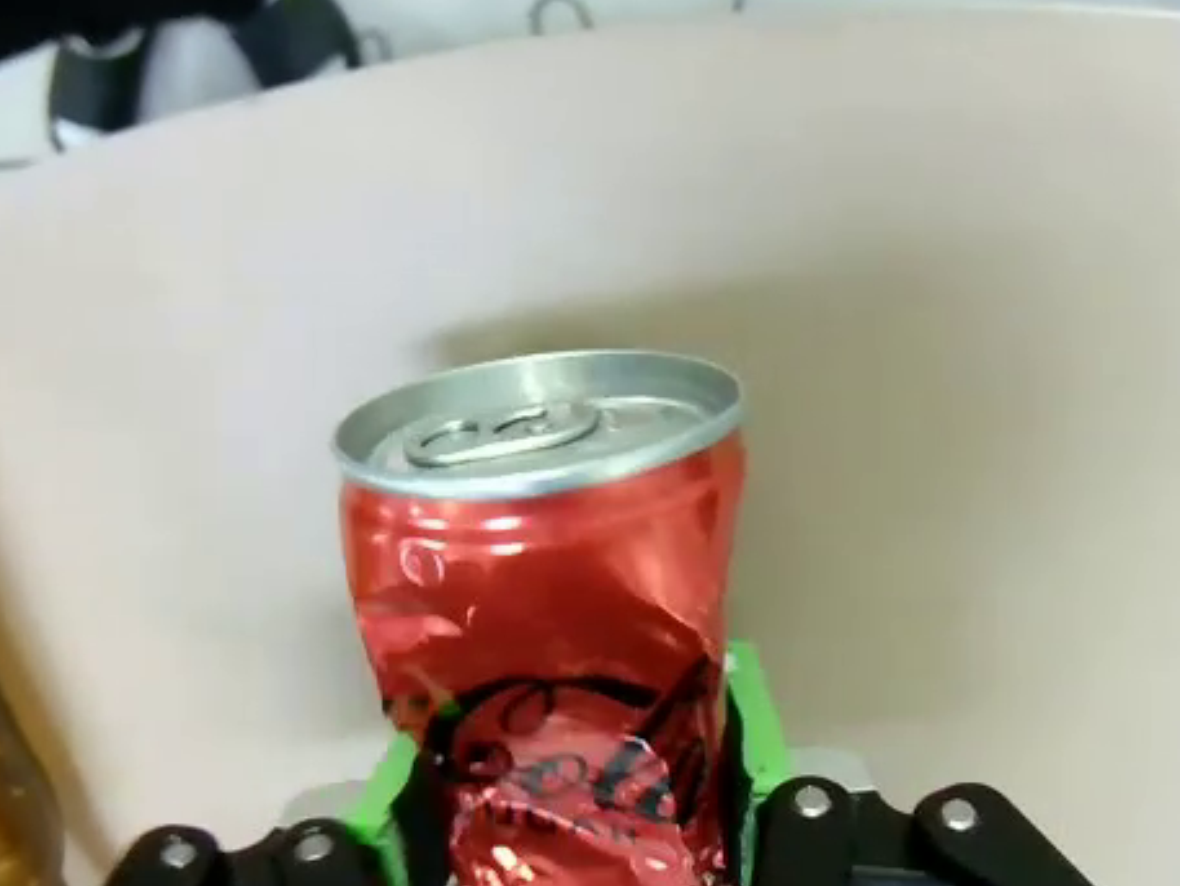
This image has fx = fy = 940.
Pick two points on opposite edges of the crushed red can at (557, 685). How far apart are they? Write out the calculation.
True size ≈ 4.7 cm
Endpoints: (380, 685), (721, 685)
Size in pixels = 721 - 380 = 341 px
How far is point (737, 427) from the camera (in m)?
0.121
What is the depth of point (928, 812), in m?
0.101
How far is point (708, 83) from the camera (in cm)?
13.2
